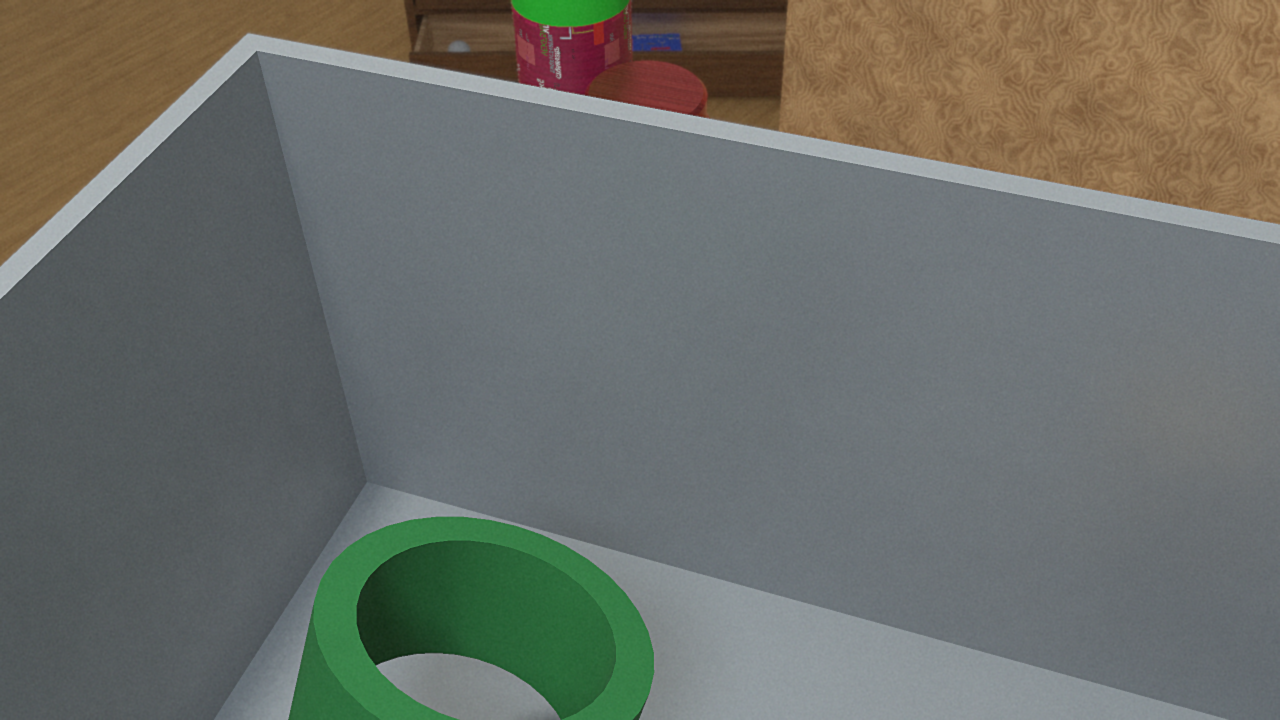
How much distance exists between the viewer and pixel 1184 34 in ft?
2.491

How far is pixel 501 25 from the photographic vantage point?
7.388 ft

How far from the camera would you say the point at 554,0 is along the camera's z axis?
0.620 meters

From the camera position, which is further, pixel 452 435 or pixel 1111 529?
pixel 452 435

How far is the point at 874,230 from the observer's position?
1.269 ft

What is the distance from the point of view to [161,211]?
393 millimetres

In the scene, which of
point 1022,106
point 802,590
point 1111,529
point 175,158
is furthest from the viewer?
point 1022,106

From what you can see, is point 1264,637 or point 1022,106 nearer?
point 1264,637

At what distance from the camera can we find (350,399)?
536 millimetres

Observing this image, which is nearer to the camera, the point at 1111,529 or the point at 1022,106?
the point at 1111,529

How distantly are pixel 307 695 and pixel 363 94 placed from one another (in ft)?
0.616

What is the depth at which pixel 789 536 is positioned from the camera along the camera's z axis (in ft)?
1.639

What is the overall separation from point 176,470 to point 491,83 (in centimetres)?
16.5

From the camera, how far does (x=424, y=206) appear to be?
444mm

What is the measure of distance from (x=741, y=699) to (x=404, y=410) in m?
0.176

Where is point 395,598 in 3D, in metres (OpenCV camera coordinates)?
(-0.076, 0.074, 0.402)

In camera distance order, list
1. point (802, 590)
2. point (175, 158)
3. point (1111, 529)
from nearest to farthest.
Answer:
point (175, 158) < point (1111, 529) < point (802, 590)

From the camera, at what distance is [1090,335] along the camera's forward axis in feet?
1.267

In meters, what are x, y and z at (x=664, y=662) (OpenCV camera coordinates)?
(0.010, 0.118, 0.507)

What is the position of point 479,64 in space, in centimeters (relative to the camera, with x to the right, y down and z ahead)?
(-26.1, -48.1, 212.1)

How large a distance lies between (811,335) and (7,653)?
259 mm

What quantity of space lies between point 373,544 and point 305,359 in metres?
0.130

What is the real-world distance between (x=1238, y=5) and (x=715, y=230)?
47.6 centimetres
